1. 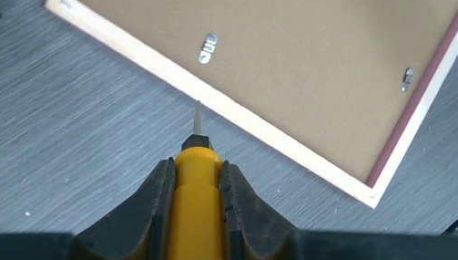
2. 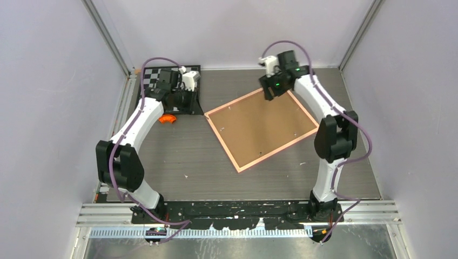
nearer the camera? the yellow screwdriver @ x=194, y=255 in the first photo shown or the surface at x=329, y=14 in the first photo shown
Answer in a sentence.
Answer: Pretty sure it's the yellow screwdriver @ x=194, y=255 in the first photo shown.
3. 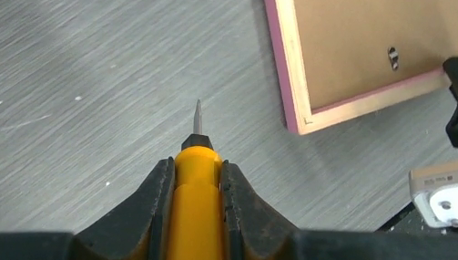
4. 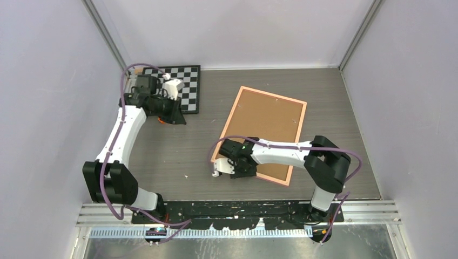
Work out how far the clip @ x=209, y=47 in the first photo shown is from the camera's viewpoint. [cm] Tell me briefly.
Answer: 30.6 centimeters.
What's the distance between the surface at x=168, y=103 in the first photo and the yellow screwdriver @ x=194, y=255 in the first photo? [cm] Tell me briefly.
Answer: Around 22.8 centimeters.
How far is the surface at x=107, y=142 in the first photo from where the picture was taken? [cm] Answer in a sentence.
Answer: It's roughly 29.4 centimeters from the lens.
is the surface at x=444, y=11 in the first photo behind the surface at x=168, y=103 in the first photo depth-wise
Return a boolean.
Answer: true
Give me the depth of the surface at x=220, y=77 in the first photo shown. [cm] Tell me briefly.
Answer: Roughly 31.5 centimeters.
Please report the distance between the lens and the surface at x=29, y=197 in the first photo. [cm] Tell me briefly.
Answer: 27.8 centimeters or so.
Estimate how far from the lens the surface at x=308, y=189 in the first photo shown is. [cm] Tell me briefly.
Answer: Depth: 37.8 centimeters.
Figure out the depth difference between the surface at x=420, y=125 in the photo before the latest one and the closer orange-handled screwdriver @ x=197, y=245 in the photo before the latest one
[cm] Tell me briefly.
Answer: Roughly 32.9 centimeters.
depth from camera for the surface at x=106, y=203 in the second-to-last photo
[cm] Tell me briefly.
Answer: About 32.2 centimeters.
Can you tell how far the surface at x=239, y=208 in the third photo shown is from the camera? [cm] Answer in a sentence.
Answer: That's 9.5 centimeters.
